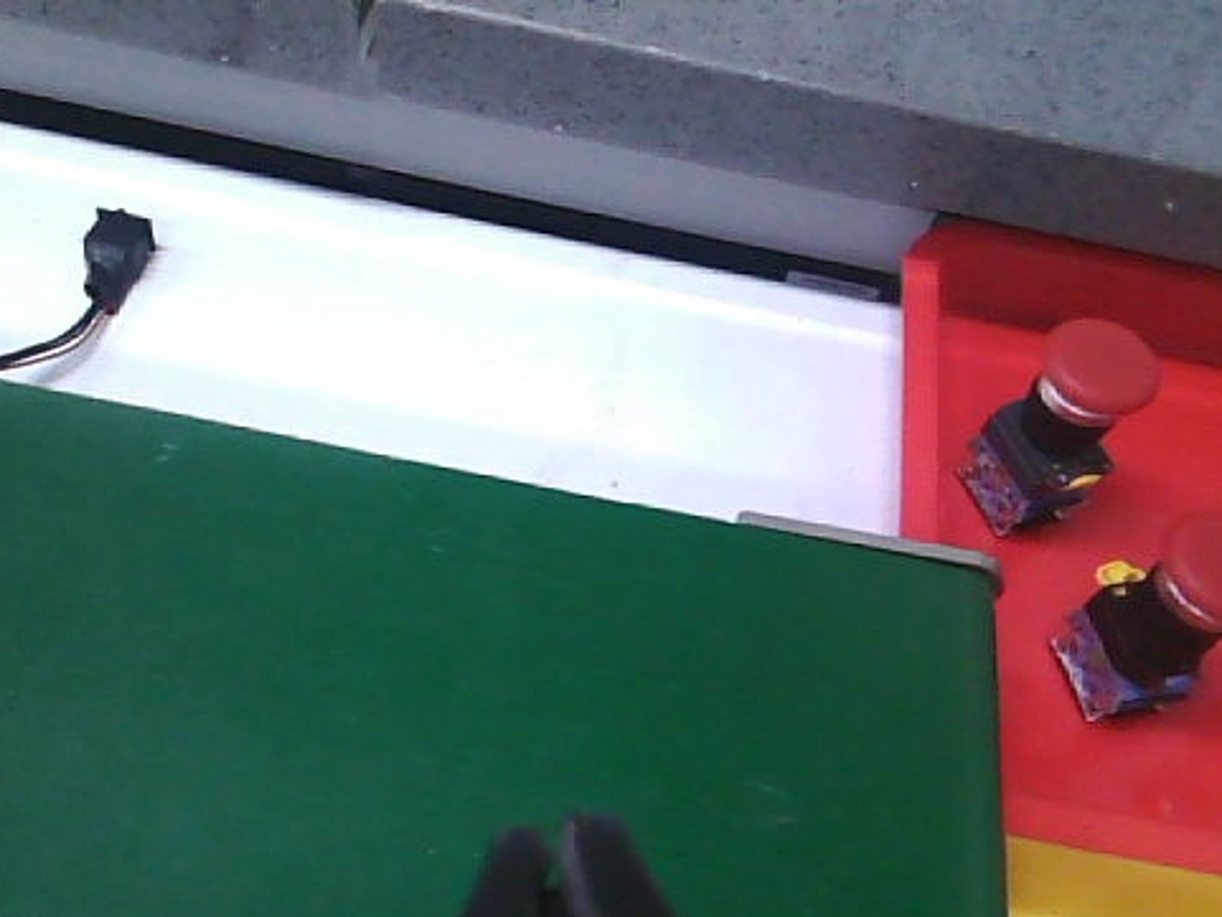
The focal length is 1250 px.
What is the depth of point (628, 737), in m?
0.320
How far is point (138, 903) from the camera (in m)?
0.285
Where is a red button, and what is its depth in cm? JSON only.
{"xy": [1098, 361], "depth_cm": 39.3}
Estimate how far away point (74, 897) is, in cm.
28.5
